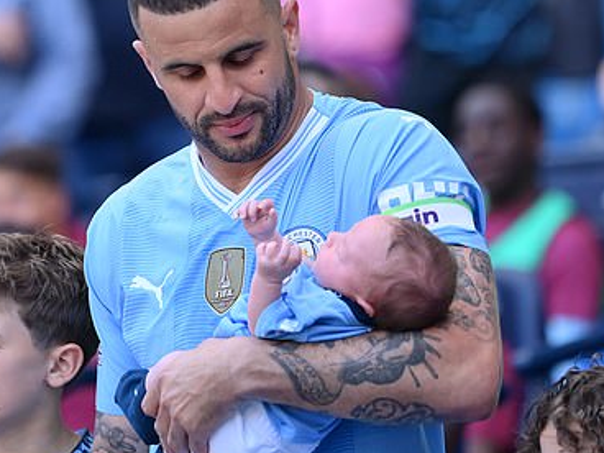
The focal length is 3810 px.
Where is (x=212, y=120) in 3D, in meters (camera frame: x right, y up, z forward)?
(-0.16, 0.19, 6.83)

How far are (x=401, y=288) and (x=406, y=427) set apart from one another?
387 mm

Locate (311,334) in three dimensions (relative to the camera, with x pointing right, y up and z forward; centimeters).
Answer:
(2, -18, 650)

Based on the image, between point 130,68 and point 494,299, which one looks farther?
point 130,68

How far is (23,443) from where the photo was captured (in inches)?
320

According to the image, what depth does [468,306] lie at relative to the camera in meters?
6.53

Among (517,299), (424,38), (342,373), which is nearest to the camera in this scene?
(342,373)

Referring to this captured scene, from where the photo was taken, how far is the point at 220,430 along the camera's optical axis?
6.56 metres

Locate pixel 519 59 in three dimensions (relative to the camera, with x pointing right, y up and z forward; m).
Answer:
(1.07, 0.82, 18.77)

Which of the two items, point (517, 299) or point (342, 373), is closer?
point (342, 373)

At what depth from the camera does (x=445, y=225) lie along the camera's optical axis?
21.9 ft

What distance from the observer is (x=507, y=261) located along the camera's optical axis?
1432cm

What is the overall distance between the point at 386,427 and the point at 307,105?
0.75m

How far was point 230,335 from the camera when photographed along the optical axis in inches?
264

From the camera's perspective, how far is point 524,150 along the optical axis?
1486cm

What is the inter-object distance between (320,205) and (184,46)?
377 mm

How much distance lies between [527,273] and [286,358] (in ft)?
23.1

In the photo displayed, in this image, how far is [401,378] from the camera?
20.8 ft

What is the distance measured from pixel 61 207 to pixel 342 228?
8692mm

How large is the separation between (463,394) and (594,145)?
12.2 m

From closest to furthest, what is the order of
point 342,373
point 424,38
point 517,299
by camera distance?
point 342,373, point 517,299, point 424,38

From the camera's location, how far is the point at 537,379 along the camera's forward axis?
12.1 metres

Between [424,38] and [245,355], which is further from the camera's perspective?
[424,38]
